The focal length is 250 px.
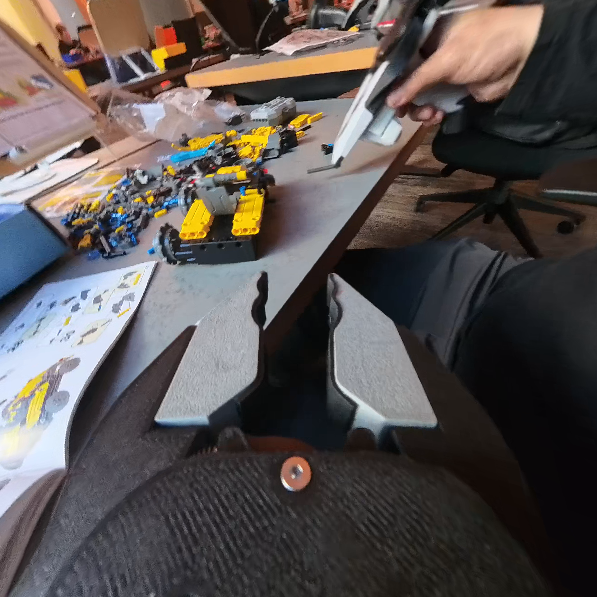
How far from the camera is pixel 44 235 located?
272mm

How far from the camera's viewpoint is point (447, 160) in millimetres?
882

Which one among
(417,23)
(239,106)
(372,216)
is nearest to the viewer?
(417,23)

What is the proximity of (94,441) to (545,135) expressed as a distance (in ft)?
3.51

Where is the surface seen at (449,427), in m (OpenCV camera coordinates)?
(0.037, 0.032, 0.062)

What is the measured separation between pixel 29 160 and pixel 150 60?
1.90 metres

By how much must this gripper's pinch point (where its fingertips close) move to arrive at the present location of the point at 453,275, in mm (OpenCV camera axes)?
(182, -11, 141)

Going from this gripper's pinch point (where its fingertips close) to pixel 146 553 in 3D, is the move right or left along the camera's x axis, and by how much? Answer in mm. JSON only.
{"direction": "left", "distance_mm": 24}

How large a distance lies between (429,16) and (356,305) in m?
0.30

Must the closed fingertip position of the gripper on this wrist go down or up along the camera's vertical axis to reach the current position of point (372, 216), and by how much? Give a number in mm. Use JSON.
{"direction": "up", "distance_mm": 445}

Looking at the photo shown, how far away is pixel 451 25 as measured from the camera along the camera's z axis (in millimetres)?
235

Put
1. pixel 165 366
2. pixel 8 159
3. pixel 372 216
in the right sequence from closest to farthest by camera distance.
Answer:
pixel 165 366
pixel 8 159
pixel 372 216

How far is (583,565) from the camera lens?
0.337 ft

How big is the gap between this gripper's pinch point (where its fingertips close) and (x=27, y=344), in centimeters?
23.4

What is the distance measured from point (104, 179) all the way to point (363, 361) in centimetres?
61.5

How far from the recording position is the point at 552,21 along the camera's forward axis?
21.3 centimetres

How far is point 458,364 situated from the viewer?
215 mm

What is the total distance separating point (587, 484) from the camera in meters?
0.11

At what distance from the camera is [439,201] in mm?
1377

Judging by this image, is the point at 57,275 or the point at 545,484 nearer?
the point at 545,484

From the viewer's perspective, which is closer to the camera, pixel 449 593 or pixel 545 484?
pixel 449 593

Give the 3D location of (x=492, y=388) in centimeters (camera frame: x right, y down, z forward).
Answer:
(13.0, 6.0, 16.7)

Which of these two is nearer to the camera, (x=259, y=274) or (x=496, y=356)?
(x=259, y=274)

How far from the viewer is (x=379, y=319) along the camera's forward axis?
9.7cm

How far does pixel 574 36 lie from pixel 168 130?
2.005 feet

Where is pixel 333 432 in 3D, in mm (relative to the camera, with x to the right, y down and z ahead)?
(30, 113, 213)

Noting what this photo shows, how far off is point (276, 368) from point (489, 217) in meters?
1.31
